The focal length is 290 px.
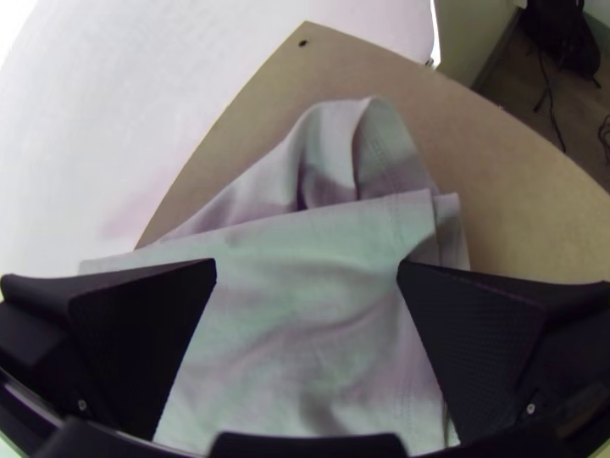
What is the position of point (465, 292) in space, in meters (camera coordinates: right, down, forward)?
(0.041, 0.018, 0.066)

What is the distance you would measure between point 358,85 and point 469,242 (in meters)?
0.11

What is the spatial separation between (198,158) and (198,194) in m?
0.03

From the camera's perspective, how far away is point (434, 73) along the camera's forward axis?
0.13 meters

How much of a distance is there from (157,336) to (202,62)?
0.21m

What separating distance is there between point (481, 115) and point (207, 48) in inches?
8.01

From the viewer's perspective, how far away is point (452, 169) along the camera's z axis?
12.7 cm

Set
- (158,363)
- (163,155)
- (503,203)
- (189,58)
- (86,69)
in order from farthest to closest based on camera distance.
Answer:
(163,155) → (189,58) → (86,69) → (503,203) → (158,363)

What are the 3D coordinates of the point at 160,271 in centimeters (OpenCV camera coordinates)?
(-3.9, 1.3, 7.2)

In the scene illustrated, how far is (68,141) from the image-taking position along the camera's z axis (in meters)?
0.16

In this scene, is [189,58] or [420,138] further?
[189,58]

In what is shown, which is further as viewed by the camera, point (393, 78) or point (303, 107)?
point (303, 107)

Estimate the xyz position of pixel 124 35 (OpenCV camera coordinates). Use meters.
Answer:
(-0.128, -0.129, 0.139)

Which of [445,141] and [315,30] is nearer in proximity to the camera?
[445,141]

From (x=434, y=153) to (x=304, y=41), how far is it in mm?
126

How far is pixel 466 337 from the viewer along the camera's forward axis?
0.216 ft

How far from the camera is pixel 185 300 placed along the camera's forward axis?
0.275 feet

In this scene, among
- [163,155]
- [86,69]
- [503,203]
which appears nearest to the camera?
[503,203]

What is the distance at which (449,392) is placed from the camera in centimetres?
7.3

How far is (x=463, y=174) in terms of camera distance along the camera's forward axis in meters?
0.12

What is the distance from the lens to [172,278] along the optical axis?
76mm

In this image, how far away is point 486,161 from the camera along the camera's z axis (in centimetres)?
11.9

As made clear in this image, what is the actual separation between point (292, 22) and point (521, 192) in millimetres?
239
